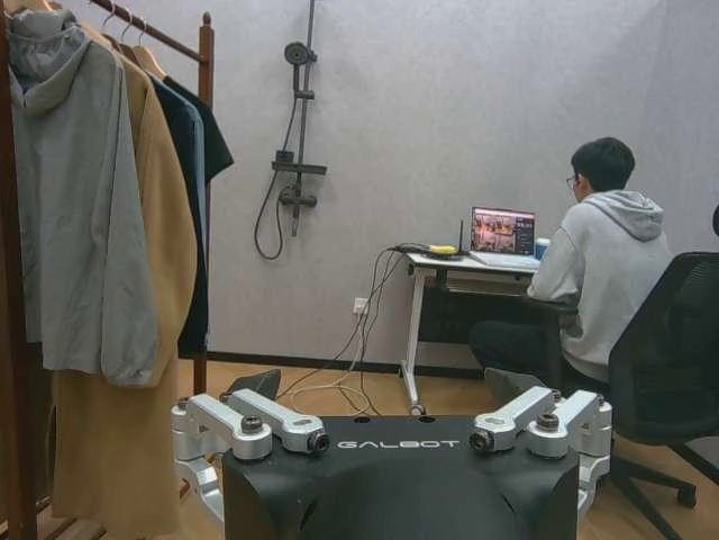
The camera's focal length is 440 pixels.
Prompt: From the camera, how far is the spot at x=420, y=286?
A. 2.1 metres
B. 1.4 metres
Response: A. 2.1 metres

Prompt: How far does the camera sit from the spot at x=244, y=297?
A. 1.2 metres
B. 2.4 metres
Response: B. 2.4 metres

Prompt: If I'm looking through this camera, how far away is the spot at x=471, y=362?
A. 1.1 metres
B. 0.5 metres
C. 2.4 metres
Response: C. 2.4 metres

